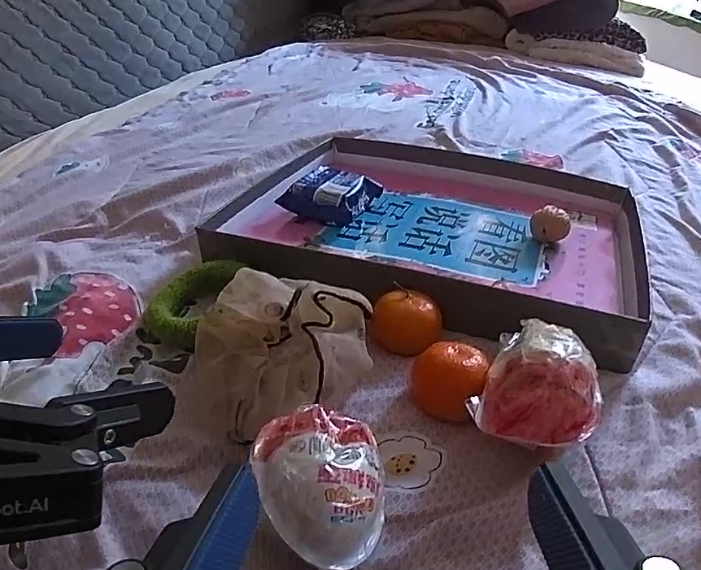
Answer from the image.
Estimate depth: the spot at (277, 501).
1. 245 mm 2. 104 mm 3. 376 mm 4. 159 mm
4. 159 mm
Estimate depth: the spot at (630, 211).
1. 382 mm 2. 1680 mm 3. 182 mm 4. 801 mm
1. 382 mm
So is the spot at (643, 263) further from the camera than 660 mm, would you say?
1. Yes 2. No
2. No
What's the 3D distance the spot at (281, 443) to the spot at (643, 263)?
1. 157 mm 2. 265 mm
2. 265 mm
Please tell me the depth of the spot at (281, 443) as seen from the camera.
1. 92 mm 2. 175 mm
2. 175 mm
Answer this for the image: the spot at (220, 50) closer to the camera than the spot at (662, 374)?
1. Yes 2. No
2. No
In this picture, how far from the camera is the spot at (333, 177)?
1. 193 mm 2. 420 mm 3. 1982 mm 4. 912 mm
2. 420 mm
